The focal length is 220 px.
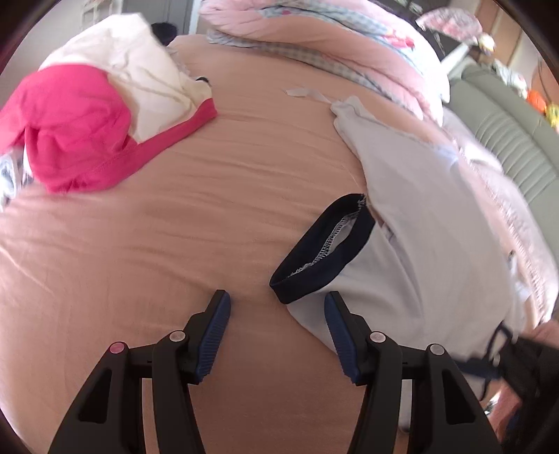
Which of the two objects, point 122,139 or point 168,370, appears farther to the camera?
point 122,139

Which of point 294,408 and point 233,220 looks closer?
point 294,408

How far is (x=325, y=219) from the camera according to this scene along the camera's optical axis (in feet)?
0.538

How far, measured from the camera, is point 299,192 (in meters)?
0.197

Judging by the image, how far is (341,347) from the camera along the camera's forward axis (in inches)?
3.12

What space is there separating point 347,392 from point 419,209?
22.3 cm

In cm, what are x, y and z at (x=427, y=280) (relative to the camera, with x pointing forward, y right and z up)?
(16.7, 14.4, -4.0)

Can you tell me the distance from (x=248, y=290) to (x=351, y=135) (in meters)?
0.267

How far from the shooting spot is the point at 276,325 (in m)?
0.130

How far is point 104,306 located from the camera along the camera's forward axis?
0.345ft

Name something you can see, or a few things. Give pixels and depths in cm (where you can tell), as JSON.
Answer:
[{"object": "pink bed sheet", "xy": [174, 227], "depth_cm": 14.8}, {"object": "crumpled magenta garment", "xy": [77, 132]}, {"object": "pale blue T-shirt", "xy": [419, 223], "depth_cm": 21.0}, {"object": "navy collar", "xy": [321, 251], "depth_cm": 15.4}]

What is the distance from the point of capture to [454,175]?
0.355 meters

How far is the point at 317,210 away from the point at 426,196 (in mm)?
190

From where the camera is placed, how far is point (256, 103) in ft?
0.935

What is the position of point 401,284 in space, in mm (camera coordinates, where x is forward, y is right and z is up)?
(154, 104, -37)

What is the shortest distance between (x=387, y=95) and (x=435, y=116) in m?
0.224

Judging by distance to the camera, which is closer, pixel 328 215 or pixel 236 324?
pixel 236 324

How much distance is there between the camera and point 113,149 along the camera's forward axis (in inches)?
6.02
